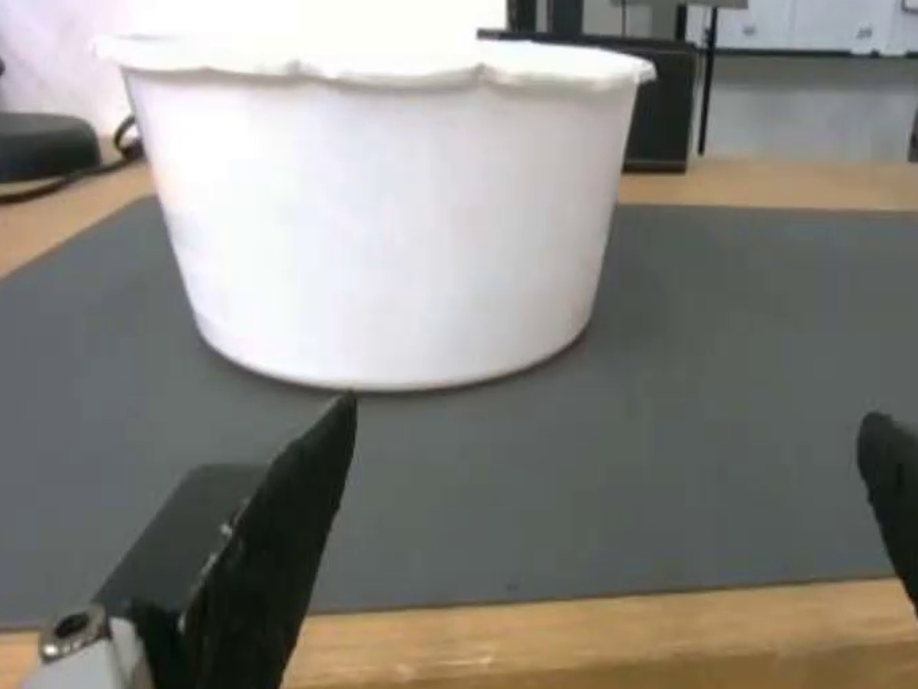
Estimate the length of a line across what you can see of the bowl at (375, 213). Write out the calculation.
Actual size ≈ 18.4 cm
Endpoints: (163, 209), (611, 219)
Size in the image = √((611 − 163)² + (219 − 209)²) = 448 px
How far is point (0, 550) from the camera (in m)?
0.18
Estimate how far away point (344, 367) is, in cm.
25.9
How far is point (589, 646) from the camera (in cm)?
16.8
